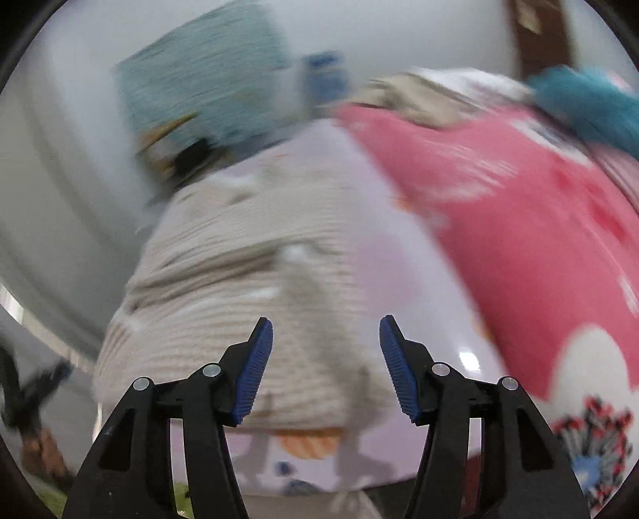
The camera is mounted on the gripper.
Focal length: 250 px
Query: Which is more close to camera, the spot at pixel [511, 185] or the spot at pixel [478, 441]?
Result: The spot at pixel [478, 441].
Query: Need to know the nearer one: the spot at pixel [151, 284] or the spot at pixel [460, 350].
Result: The spot at pixel [460, 350].
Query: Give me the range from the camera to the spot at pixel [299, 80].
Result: 143.2 centimetres.
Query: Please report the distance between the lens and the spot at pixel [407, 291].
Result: 22.6 centimetres.
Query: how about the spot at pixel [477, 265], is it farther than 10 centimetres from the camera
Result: Yes.
